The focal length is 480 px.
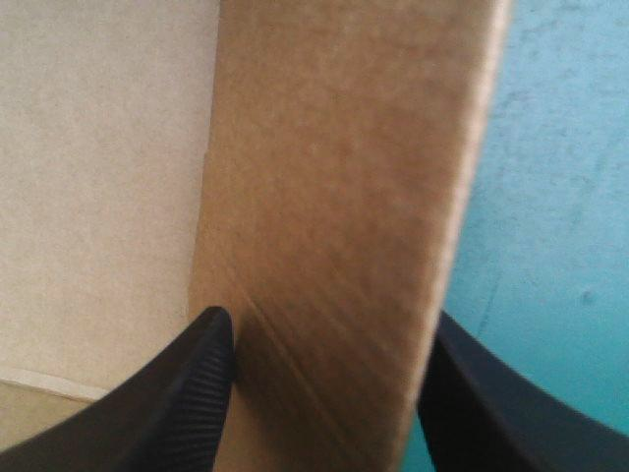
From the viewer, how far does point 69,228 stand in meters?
0.19

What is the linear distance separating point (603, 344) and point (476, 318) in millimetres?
45

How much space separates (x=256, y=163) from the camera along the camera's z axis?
0.423ft

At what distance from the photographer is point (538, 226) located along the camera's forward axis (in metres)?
0.17

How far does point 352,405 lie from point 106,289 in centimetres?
13.6

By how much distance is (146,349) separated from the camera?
7.75 inches

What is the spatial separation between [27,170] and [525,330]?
19.5 centimetres

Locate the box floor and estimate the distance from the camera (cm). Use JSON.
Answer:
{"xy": [99, 147], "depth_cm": 18.0}

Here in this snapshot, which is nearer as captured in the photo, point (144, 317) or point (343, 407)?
point (343, 407)

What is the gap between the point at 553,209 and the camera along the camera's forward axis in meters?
0.17

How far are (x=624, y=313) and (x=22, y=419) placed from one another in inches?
9.44

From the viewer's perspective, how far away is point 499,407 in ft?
0.25

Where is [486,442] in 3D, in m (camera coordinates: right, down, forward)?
(0.026, 0.035, 0.075)

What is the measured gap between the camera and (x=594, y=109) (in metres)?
0.16

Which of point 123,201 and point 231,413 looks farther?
point 123,201

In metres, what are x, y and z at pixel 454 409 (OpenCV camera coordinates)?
(0.026, 0.037, 0.091)

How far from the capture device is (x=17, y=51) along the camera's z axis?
176 millimetres
